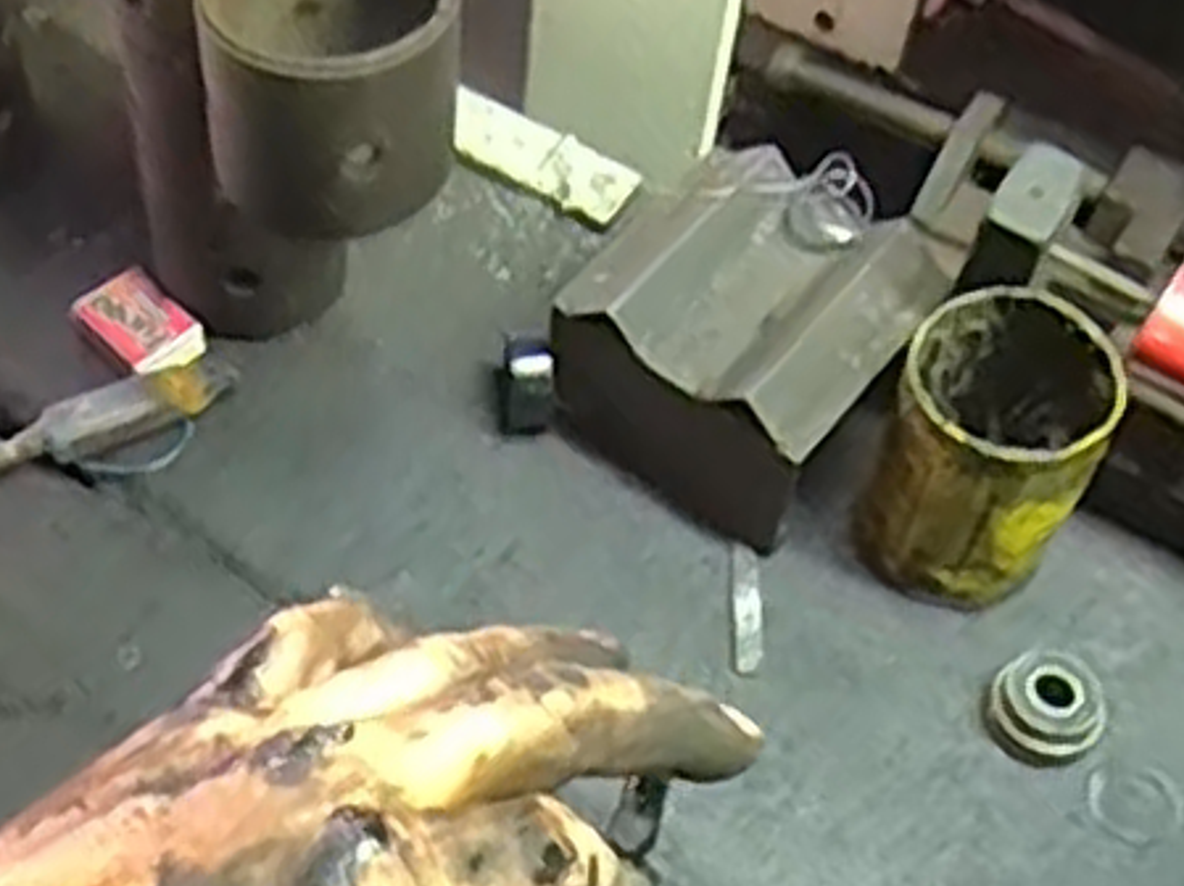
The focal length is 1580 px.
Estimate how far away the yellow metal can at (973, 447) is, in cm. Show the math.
Opposite edges: (1044, 291), (943, 606)
Real size ≈ 12.8 cm
Apparent size = √((1044 - 943)² + (606 - 291)²) = 331 px
Depth = focal length · real size / apparent size = 1580 · 12.8 / 331 = 61.1 cm
